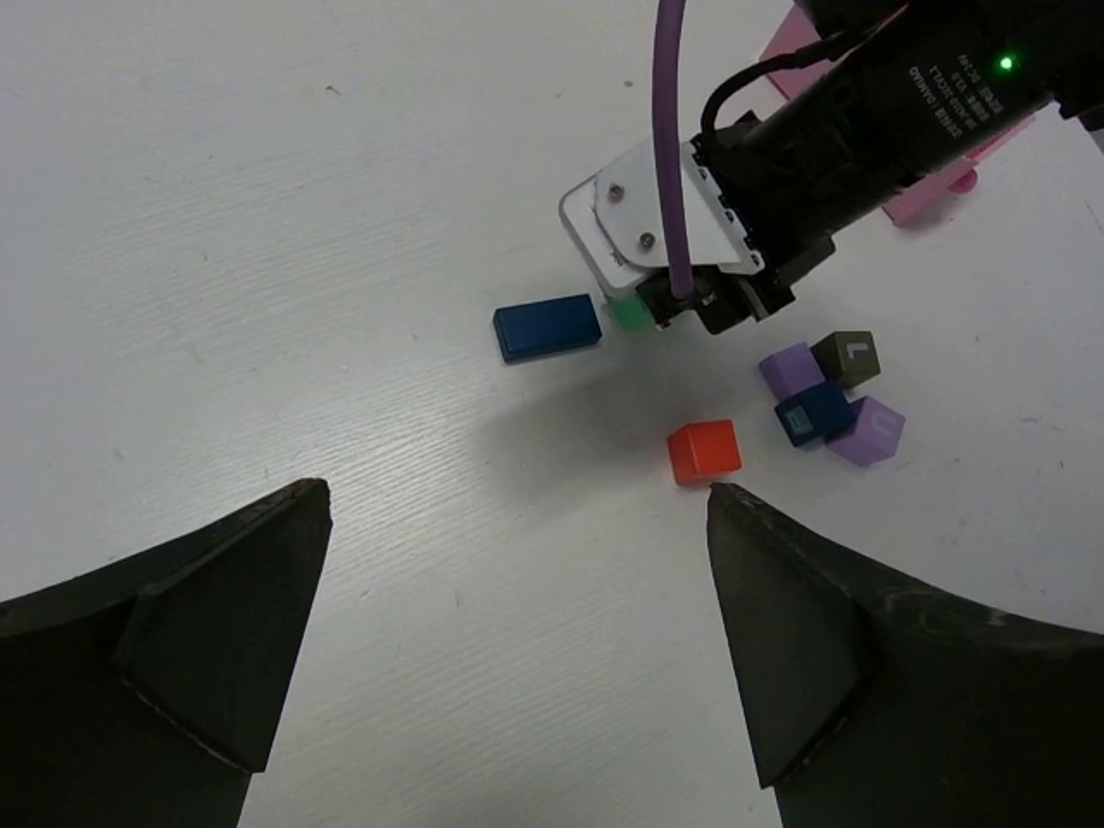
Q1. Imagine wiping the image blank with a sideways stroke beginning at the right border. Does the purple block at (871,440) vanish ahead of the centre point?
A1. yes

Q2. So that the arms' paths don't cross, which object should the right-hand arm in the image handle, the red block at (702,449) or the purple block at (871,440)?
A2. the purple block

